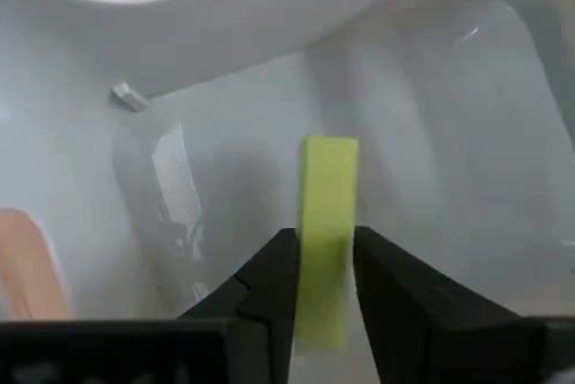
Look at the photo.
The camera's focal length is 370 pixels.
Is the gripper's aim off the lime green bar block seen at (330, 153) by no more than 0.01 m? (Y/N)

N

